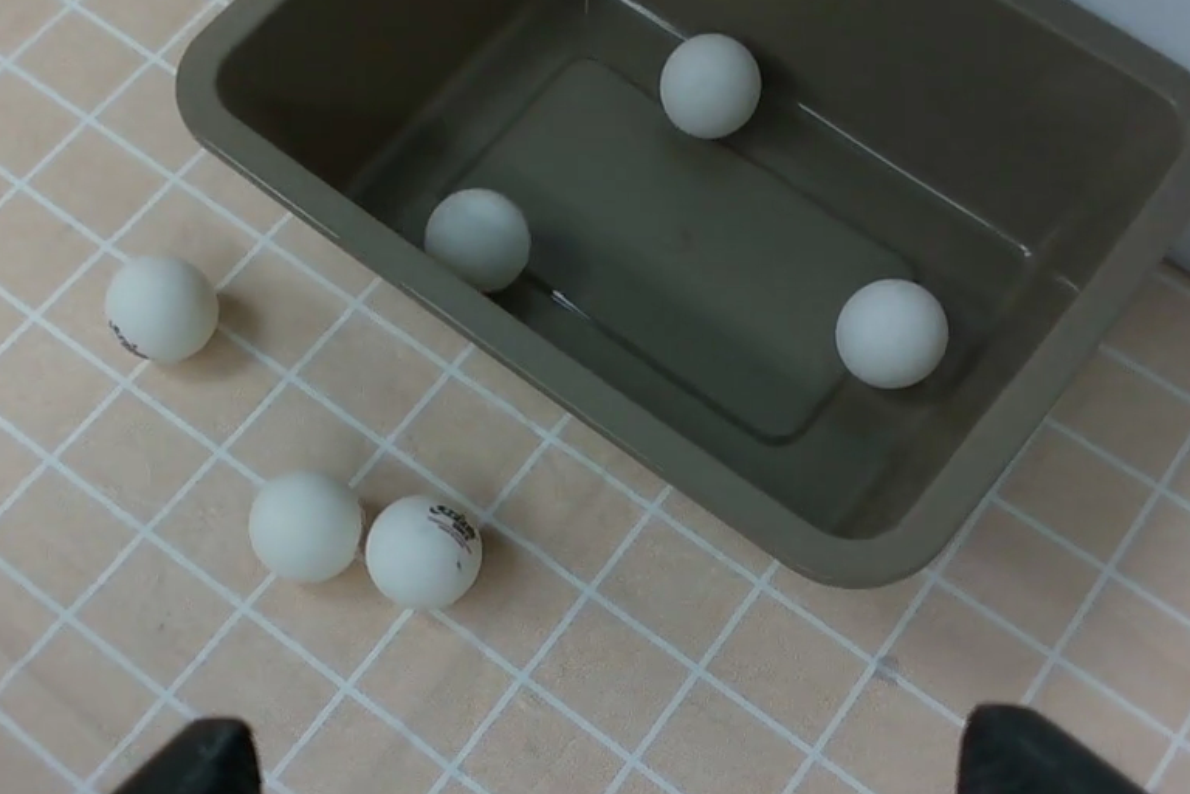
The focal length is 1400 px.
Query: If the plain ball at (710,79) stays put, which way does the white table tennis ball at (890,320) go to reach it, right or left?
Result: left
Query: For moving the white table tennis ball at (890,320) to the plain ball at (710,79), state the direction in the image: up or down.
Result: up
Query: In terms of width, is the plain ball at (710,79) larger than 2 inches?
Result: No.
